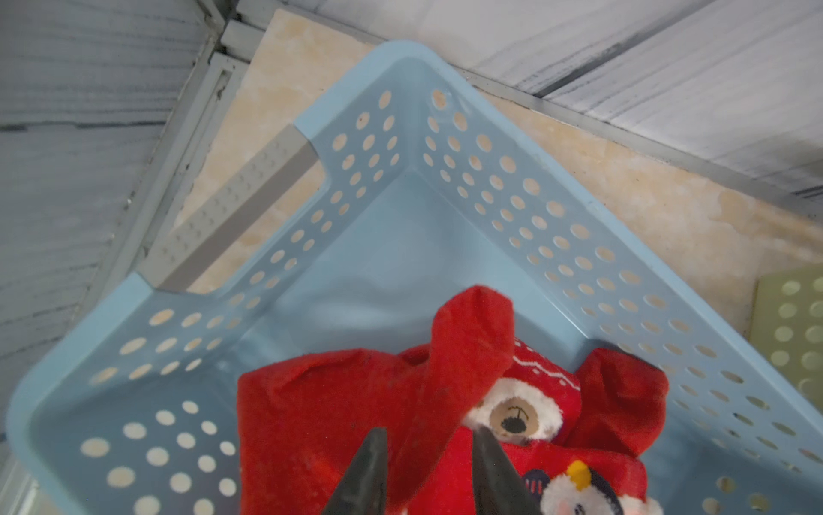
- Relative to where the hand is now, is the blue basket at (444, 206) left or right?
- Right
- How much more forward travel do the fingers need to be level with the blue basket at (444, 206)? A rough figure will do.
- About 13 cm
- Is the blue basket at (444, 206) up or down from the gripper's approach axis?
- Up
